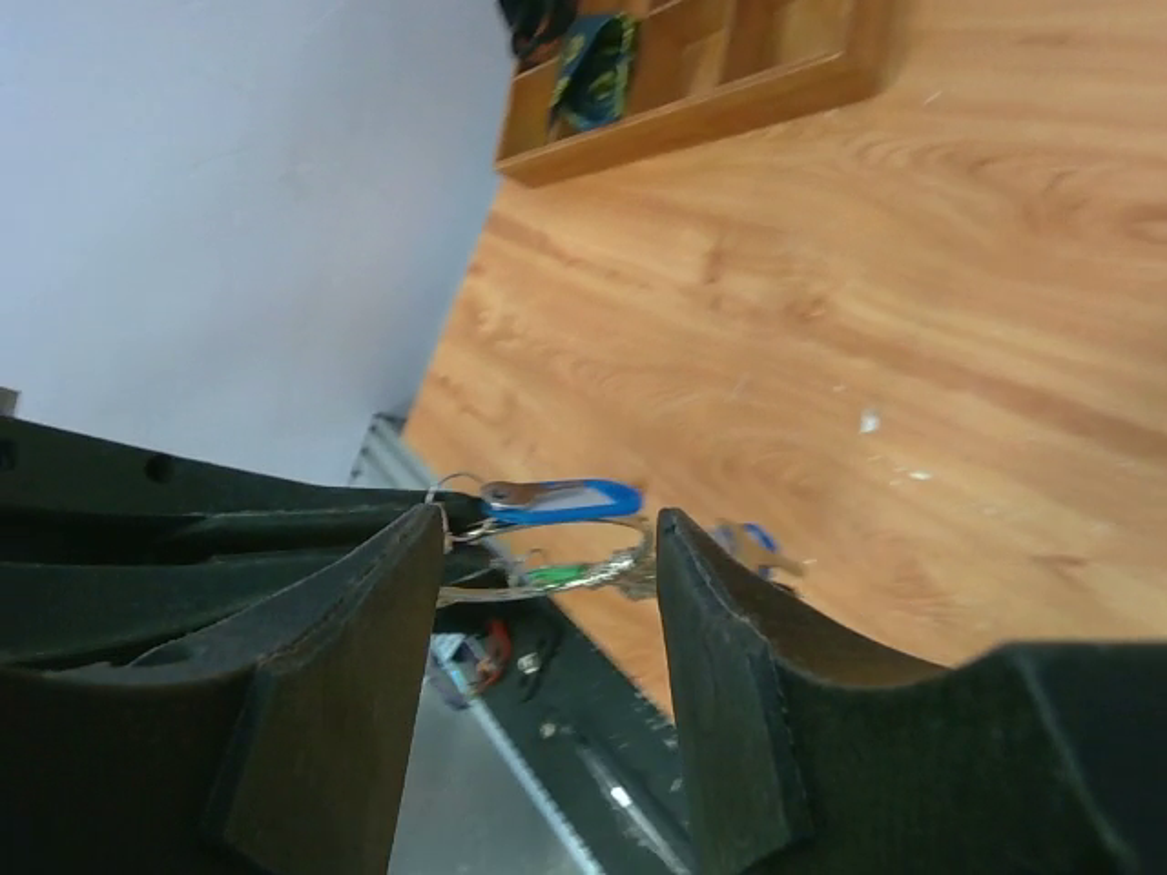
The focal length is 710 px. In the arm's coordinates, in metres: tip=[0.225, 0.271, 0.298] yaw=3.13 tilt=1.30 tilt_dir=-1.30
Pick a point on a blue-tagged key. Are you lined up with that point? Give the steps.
Blue-tagged key: at (549, 502)
Spot straight below the gripper: (987, 602)
Error right in the picture ≈ -0.033 m
Error up in the picture ≈ 0.016 m
Picture right, in the arm's axes = (cos(yaw), sin(yaw)) = (cos(3.13), sin(3.13)) = (-1.000, 0.012)
Picture up, in the arm's axes = (-sin(yaw), cos(yaw)) = (-0.012, -1.000)
Move = error right * picture right + error up * picture up = -0.033 * (-1.000, 0.012) + 0.016 * (-0.012, -1.000) = (0.033, -0.016) m
New position = tip + move = (0.225, 0.271) + (0.033, -0.016) = (0.258, 0.255) m
Distance to move = sqrt(0.033^2 + (-0.016)^2) = 0.037 m
Lined up (within 0.02 m)? 0.037 >= 0.02, so no
